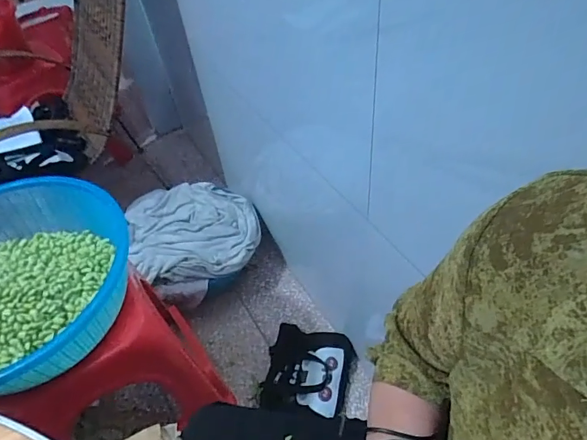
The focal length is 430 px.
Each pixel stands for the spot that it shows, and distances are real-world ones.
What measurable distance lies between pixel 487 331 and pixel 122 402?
1148 millimetres

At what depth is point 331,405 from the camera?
3.486 ft

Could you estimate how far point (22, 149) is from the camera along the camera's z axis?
1.213 m

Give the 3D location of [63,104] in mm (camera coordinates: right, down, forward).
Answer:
(-809, -407, 1520)

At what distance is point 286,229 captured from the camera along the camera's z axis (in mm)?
1360

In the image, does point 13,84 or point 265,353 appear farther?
point 13,84

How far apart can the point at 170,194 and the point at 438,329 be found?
1.209m

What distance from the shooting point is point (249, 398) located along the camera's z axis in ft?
3.762

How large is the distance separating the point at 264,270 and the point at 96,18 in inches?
35.58

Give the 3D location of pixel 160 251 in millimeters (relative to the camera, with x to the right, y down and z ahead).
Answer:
(-380, 89, 1241)

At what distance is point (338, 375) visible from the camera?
1.095 m

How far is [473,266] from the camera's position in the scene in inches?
10.89

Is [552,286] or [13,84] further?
[13,84]

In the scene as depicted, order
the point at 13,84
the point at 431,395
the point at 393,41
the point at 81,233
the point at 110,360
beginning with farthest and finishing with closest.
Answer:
the point at 13,84 > the point at 81,233 > the point at 110,360 > the point at 393,41 > the point at 431,395

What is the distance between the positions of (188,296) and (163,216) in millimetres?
289

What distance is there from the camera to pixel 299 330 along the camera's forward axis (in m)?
1.229

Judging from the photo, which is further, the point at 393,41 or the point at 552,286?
the point at 393,41

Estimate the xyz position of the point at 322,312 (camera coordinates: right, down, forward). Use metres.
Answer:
(0.087, 0.278, 1.294)

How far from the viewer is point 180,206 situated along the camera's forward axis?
4.542 ft

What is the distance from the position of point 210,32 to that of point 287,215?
1.838 feet

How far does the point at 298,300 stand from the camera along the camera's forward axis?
4.356 ft

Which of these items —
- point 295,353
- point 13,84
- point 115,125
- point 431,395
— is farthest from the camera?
point 115,125

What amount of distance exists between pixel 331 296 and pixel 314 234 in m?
0.195
